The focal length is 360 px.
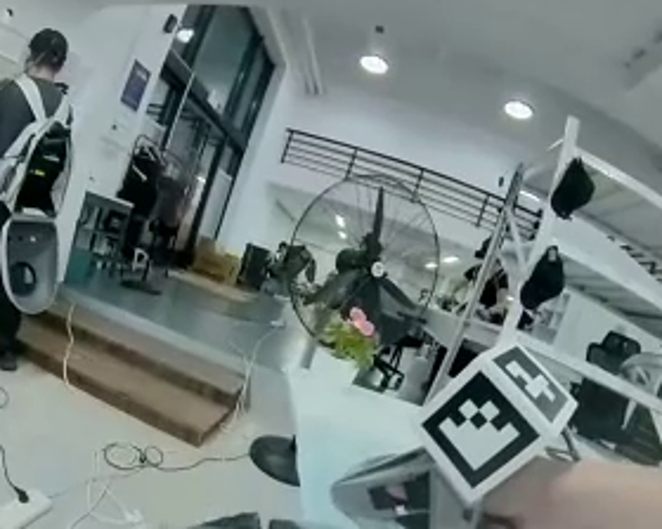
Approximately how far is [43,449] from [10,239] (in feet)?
2.947

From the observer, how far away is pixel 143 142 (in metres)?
3.562

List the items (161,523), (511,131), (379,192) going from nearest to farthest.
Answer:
(161,523) < (379,192) < (511,131)

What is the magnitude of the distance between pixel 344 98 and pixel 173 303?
21.000 ft

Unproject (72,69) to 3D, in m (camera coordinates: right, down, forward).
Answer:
(-1.870, -1.629, 2.253)

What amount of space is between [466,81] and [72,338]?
7279 mm

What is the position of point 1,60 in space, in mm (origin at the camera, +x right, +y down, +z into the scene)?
(-1727, -1289, 1432)

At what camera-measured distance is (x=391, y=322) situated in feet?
5.444

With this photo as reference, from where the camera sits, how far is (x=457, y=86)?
6.749 meters

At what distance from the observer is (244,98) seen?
251.40 inches

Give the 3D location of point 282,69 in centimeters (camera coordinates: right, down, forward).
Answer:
(-83.7, -391.8, 696.5)

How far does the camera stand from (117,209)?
2968 mm

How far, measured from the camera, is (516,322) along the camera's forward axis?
144.5 centimetres

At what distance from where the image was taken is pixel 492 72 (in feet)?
19.389

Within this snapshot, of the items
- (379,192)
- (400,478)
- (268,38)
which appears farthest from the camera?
(268,38)

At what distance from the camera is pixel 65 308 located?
1.979 meters

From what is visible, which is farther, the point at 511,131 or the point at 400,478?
the point at 511,131

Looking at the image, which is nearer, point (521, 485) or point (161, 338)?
point (521, 485)

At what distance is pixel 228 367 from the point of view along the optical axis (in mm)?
2118

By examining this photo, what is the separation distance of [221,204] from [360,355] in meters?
6.473

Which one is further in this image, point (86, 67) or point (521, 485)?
point (86, 67)

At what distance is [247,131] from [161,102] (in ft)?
8.831

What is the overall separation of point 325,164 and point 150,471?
7.223 meters
